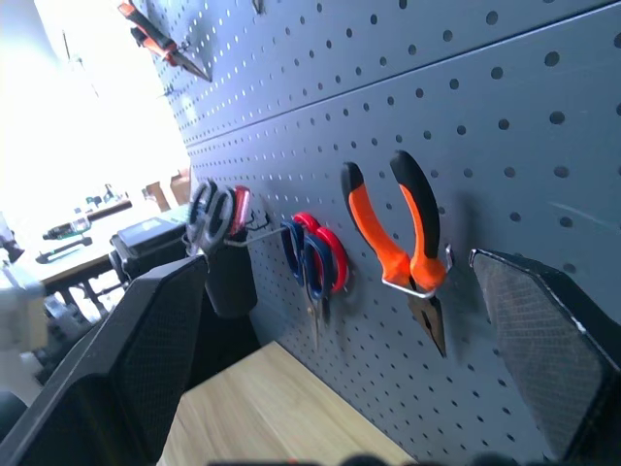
**Determine the distance from the point at (x=359, y=336) to the point at (x=232, y=160). Answer in m. Just the number.**
0.286

**So is the point at (x=419, y=222) further from the camera than 0.14 metres, would you say?**
Yes.

**What is the distance between the camera and the point at (x=68, y=357), in m? Just the number.**
0.064

**Work out how far the point at (x=385, y=394) is from the camera's viewpoint. Answer in m. Just the number.**
0.400

**I'd like the distance from the camera to the point at (x=359, y=336). Answer in m. Just the number.**
0.399

**camera to the point at (x=147, y=259) longer than camera to the point at (x=232, y=160)?**
Yes.

